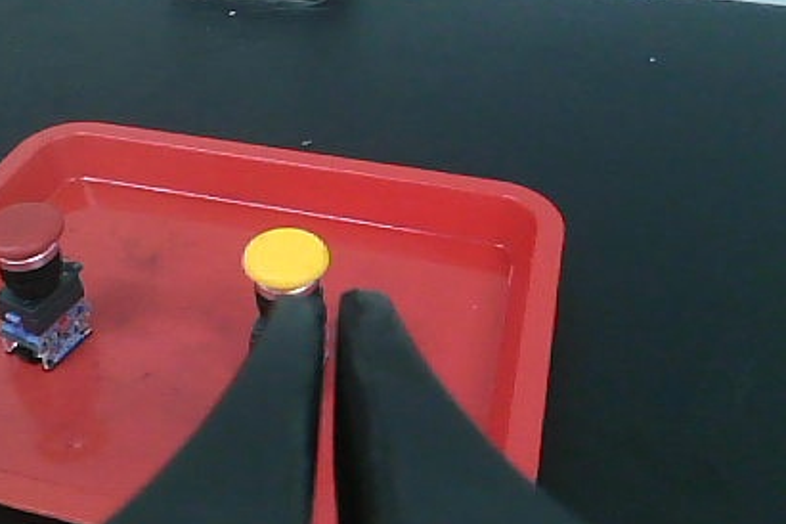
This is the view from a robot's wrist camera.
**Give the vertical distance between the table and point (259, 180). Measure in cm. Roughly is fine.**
About 2 centimetres

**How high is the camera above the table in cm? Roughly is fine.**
About 36 centimetres

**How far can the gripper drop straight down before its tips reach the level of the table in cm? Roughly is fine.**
About 27 centimetres

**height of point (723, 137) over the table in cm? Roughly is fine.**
About 0 centimetres

